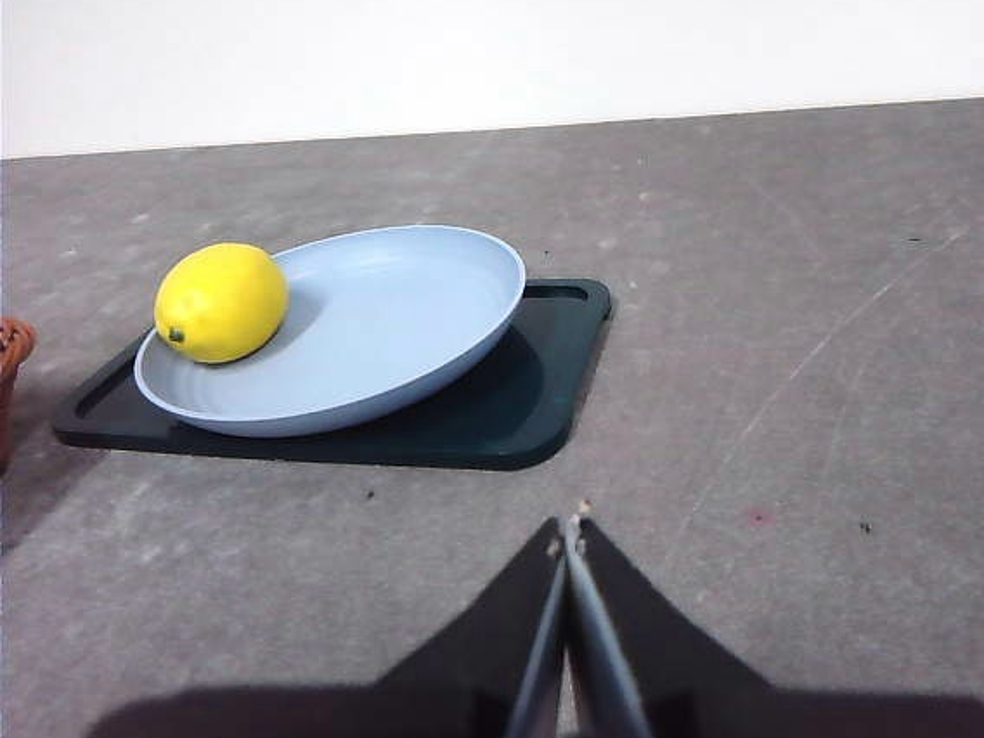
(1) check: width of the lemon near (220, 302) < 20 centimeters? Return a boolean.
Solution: True
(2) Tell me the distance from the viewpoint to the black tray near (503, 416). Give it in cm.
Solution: 35.7 centimeters.
